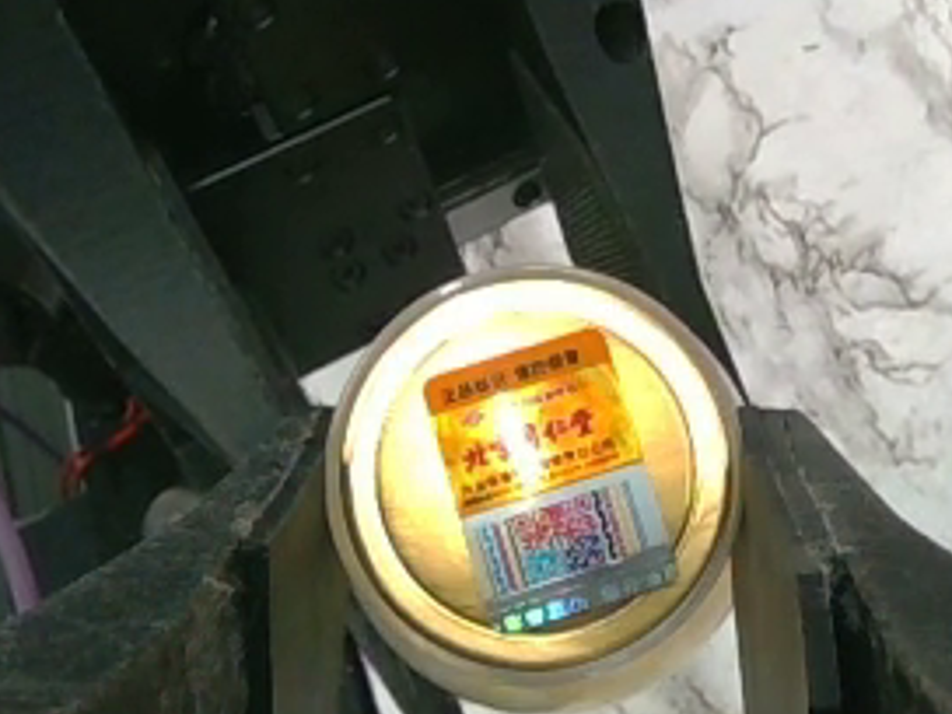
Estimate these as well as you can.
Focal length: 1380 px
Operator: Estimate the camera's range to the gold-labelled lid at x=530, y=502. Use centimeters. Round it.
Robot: 13 centimeters
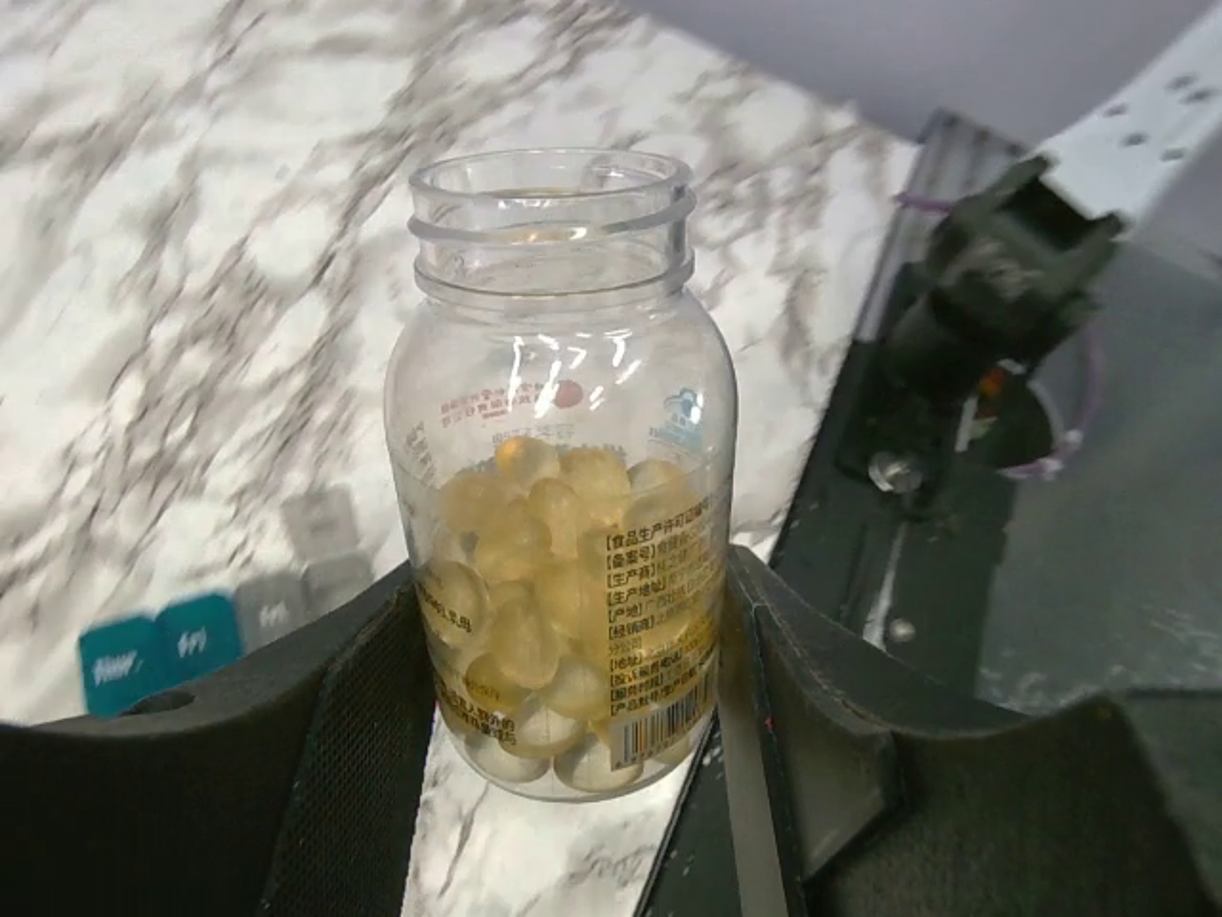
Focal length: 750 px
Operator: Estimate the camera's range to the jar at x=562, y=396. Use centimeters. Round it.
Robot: 9 centimeters
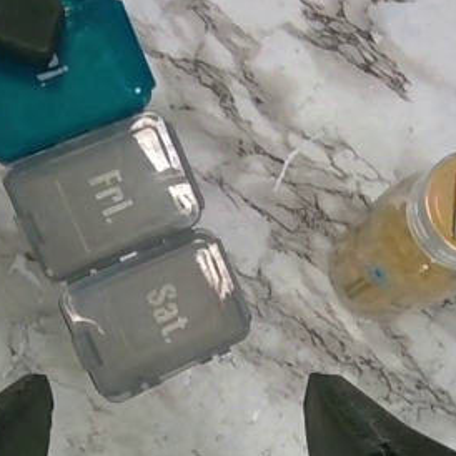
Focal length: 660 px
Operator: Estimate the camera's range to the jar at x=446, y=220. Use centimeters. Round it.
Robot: 22 centimeters
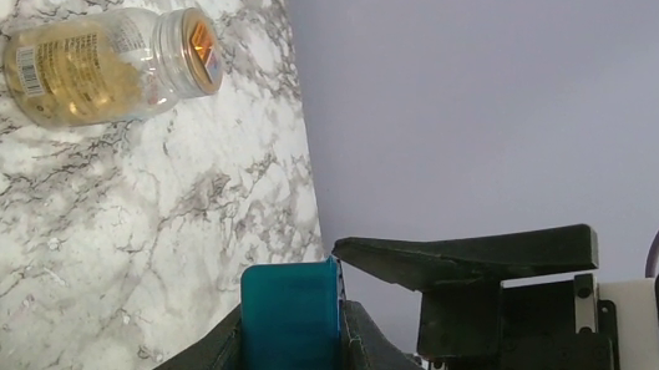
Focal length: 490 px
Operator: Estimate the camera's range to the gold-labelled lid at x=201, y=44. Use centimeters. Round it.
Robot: 23 centimeters
